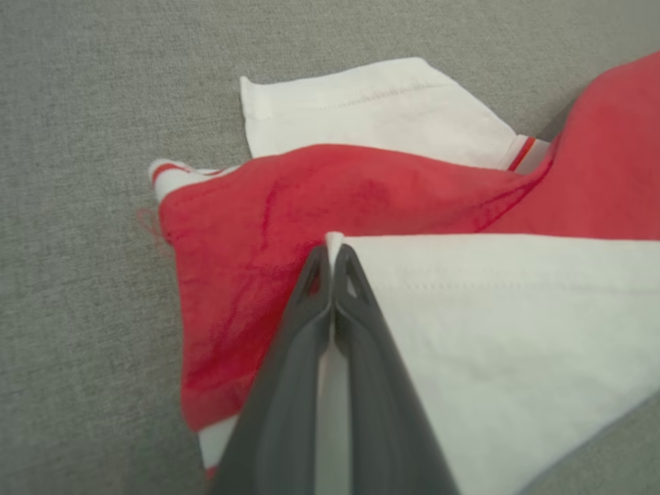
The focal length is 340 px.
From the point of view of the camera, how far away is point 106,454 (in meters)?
0.097

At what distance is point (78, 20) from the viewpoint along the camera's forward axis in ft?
0.457

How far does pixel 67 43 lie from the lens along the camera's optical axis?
0.439 feet

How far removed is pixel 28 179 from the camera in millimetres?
112

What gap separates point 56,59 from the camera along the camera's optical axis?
13.0 cm

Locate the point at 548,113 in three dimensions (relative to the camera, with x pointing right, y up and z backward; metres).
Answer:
(0.127, 0.078, -0.194)

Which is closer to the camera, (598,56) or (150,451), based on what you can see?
(150,451)

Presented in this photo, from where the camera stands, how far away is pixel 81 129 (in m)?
0.123

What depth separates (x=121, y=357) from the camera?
10.5 cm

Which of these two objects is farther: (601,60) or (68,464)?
(601,60)

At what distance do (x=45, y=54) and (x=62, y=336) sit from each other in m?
0.118

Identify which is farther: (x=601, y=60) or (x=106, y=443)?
(x=601, y=60)

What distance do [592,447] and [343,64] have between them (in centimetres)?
21.2

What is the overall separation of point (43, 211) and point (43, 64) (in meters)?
0.068

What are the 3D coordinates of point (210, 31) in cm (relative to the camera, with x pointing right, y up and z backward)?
(-5.7, 10.3, -15.4)

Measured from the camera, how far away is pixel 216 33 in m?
0.154

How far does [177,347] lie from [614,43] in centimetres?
36.1

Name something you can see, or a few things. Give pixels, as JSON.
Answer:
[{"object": "white sleeve", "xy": [530, 324]}, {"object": "T-shirt", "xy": [303, 199]}]
